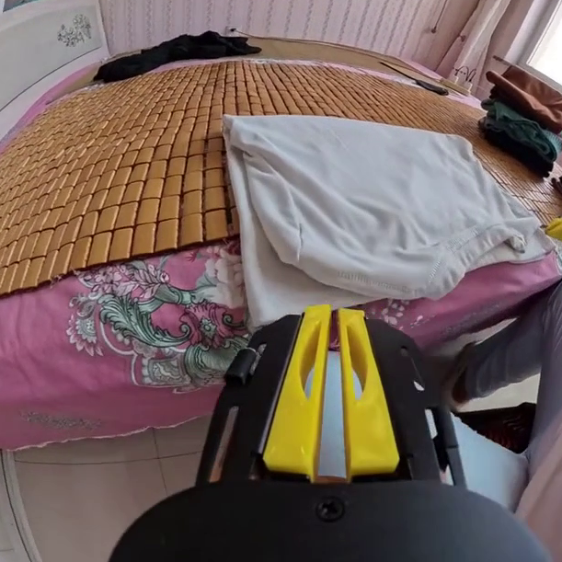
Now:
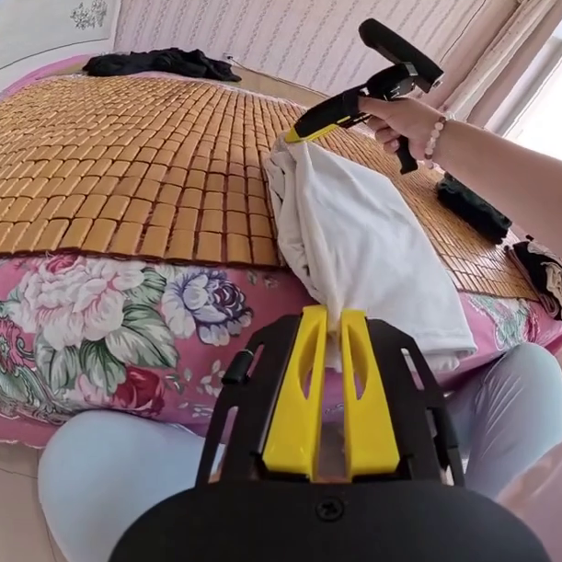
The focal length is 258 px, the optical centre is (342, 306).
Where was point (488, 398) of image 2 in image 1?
[553, 318]
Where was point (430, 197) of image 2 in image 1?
[478, 139]
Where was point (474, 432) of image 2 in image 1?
[544, 348]
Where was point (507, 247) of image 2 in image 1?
[554, 180]
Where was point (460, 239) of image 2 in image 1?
[514, 178]
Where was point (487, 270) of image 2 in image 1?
[542, 205]
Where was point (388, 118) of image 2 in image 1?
moved
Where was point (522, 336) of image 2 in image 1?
out of view
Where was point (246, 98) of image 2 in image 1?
[281, 69]
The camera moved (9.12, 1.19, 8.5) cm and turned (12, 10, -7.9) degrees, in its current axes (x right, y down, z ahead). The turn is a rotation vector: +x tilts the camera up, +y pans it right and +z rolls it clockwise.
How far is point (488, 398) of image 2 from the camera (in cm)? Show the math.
Match in image 1: (553, 318)
Lens distortion: too large to triangulate
Estimated depth ≈ 43.5 cm
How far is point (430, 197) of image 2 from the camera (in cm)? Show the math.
Match in image 1: (478, 139)
Lens distortion: too large to triangulate
Estimated depth ≈ 69.2 cm
